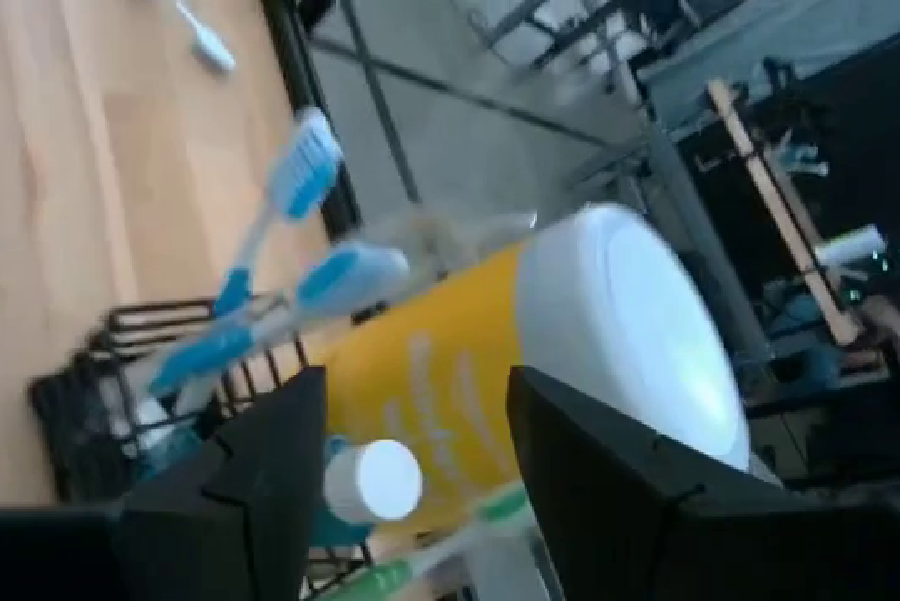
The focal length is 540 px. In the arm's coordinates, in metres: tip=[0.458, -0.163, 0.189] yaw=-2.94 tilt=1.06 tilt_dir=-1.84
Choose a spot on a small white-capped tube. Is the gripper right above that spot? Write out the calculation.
Small white-capped tube: pixel (377, 479)
Going straight down, the gripper lands at: (117, 511)
Error right in the image ~ 0.026 m
Error up in the image ~ -0.006 m, ignoring height (the point only appears above the landing spot because of the viewpoint)
Image right, in the arm's axes = (cos(yaw), sin(yaw)) = (cos(-2.94), sin(-2.94)) = (-0.980, -0.200)
Image up, in the arm's axes = (-sin(yaw), cos(yaw)) = (0.200, -0.980)
Move = error right * image right + error up * image up = 0.026 * (-0.980, -0.200) + (-0.006) * (0.200, -0.980) = (-0.027, 0.001) m
New position = tip + move = (0.458, -0.163) + (-0.027, 0.001) = (0.431, -0.162) m
Length of the move = sqrt((-0.027)**2 + 0.001**2) = 0.027 m
Lined up (within 0.02 m)? 0.027 >= 0.02, so no
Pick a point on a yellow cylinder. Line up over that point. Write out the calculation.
Yellow cylinder: pixel (512, 350)
Going straight down, the gripper lands at: (117, 511)
Error right in the image ~ 0.061 m
Error up in the image ~ 0.034 m
Image right, in the arm's axes = (cos(yaw), sin(yaw)) = (cos(-2.94), sin(-2.94)) = (-0.980, -0.200)
Image up, in the arm's axes = (-sin(yaw), cos(yaw)) = (0.200, -0.980)
Move = error right * image right + error up * image up = 0.061 * (-0.980, -0.200) + 0.034 * (0.200, -0.980) = (-0.053, -0.046) m
New position = tip + move = (0.458, -0.163) + (-0.053, -0.046) = (0.405, -0.209) m
Length of the move = sqrt((-0.053)**2 + (-0.046)**2) = 0.070 m
Lined up before the move (within 0.02 m)? 0.070 >= 0.02, so no
